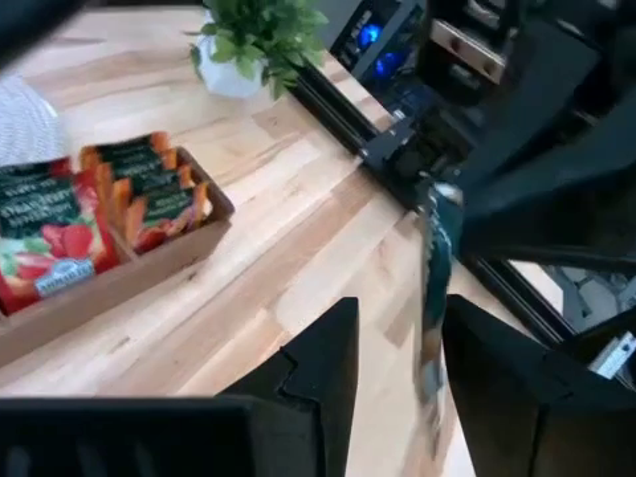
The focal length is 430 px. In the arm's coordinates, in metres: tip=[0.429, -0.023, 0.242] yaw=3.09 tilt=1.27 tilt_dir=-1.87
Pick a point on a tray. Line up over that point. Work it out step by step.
Tray: pixel (9, 335)
Spot straight below the gripper: (404, 317)
Offset right in the image ~ -0.092 m
Offset up in the image ~ 0.063 m (measured in the arm's xy plane; from this camera angle, the point appears below the landing spot)
Image right, in the arm's axes = (cos(yaw), sin(yaw)) = (cos(3.09), sin(3.09)) = (-0.999, 0.052)
Image up, in the arm's axes = (-sin(yaw), cos(yaw)) = (-0.052, -0.999)
Move = offset right * image right + offset up * image up = -0.092 * (-0.999, 0.052) + 0.063 * (-0.052, -0.999) = (0.089, -0.068) m
Goal = tip + move = (0.429, -0.023) + (0.089, -0.068) = (0.518, -0.091) m
Distance to move = sqrt(0.089**2 + (-0.068)**2) = 0.112 m
Lined up before moving (within 0.02 m)? 0.112 >= 0.02, so no
